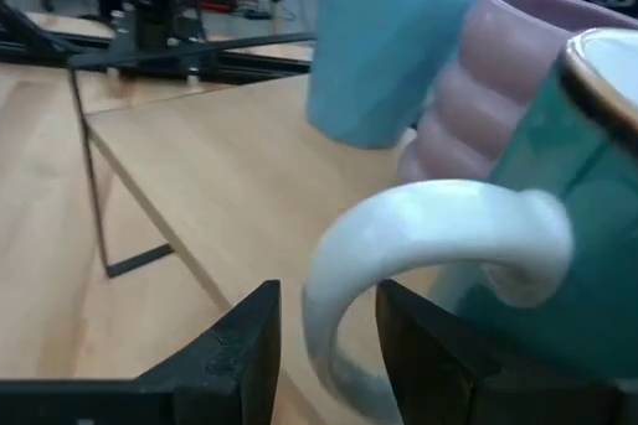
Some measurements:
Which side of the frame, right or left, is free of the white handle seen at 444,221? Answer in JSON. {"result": "left"}
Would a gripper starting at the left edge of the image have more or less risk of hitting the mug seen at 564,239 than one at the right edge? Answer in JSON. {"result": "less"}
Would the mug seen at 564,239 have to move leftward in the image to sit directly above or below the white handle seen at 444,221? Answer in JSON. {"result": "yes"}
